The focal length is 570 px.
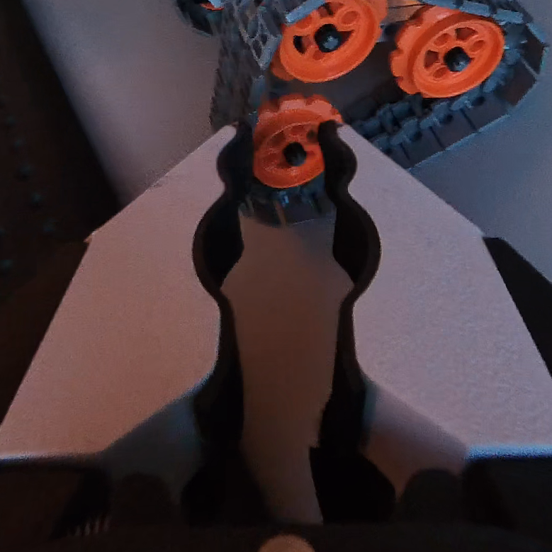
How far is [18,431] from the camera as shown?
0.071 meters

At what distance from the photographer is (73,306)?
0.086 meters

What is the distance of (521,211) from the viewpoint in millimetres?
173

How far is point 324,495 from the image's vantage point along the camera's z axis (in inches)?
6.99
